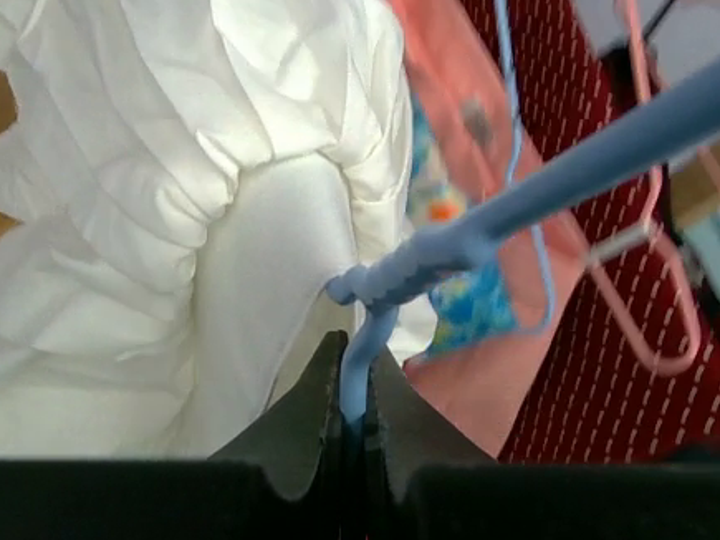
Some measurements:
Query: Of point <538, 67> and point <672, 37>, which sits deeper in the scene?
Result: point <672, 37>
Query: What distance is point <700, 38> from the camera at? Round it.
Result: around 0.73m
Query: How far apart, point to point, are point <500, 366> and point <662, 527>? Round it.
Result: around 0.39m
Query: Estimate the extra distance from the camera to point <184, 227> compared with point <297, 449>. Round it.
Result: around 0.11m
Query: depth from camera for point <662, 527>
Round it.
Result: around 0.03m
